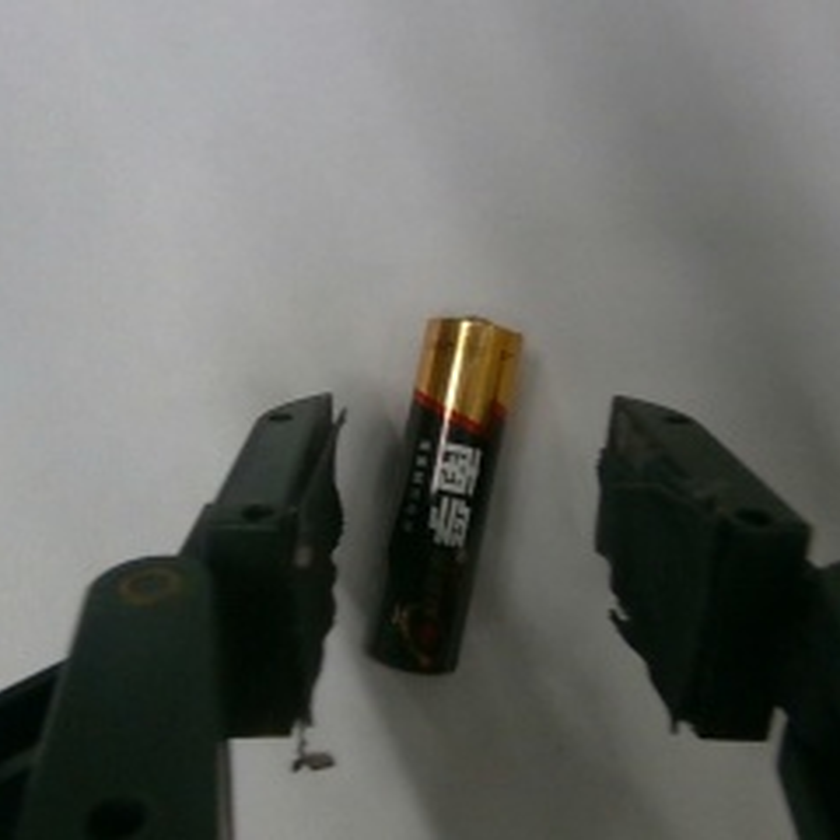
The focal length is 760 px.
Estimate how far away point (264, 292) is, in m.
0.12
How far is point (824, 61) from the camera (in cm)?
12.1
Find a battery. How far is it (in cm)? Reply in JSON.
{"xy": [470, 348], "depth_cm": 10.5}
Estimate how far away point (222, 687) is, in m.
0.06
